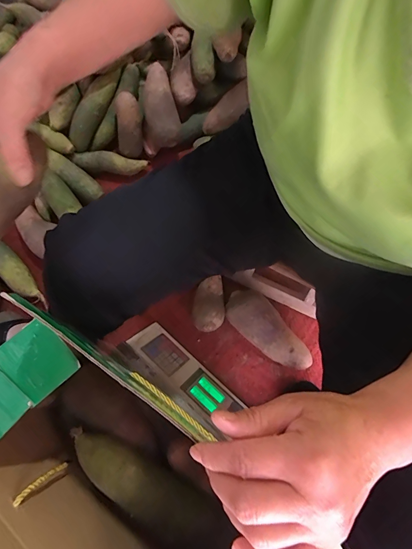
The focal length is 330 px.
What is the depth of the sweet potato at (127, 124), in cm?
76.3
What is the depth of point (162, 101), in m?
0.731
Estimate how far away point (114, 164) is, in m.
0.784
